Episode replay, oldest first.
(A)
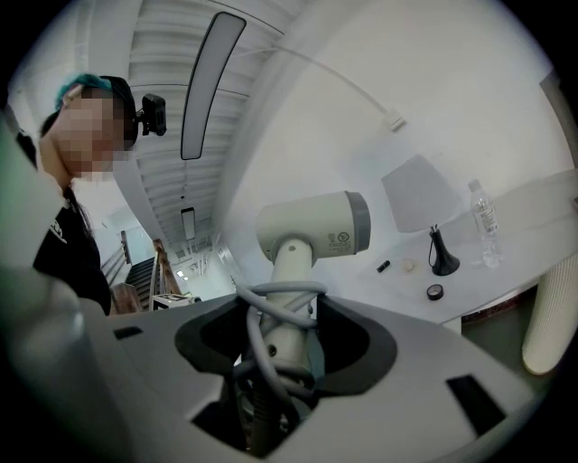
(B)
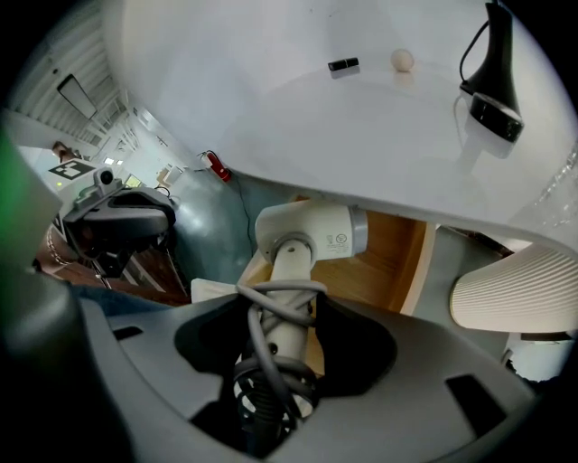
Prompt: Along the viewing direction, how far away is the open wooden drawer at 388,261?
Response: roughly 8.6 inches

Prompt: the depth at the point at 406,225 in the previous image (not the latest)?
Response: roughly 12.1 inches

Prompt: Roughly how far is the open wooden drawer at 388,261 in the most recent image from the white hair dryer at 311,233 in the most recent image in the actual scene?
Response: roughly 7.9 inches

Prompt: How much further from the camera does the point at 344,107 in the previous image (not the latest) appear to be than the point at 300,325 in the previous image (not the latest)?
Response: roughly 22.1 inches

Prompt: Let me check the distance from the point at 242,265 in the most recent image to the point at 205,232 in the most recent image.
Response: roughly 30.4 inches

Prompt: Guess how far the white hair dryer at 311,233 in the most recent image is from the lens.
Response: roughly 4.8 inches

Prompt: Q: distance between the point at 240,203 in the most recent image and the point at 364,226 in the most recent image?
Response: roughly 59.3 inches

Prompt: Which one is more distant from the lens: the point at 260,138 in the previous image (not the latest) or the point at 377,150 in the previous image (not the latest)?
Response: the point at 260,138 in the previous image (not the latest)

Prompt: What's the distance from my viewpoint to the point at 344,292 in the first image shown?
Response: roughly 42.2 inches

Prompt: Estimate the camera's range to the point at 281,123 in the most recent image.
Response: roughly 4.8 inches

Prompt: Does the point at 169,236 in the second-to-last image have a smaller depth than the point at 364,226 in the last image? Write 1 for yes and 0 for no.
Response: 0

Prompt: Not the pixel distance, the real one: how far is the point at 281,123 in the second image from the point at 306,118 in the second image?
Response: roughly 1.1 inches

